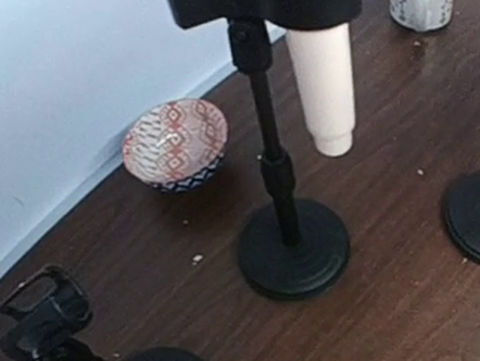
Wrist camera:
Which side of centre, right or left, is the only one the mug is present in?
Right

If we cropped this photo down to only its left half, would the mug still be in it?
No

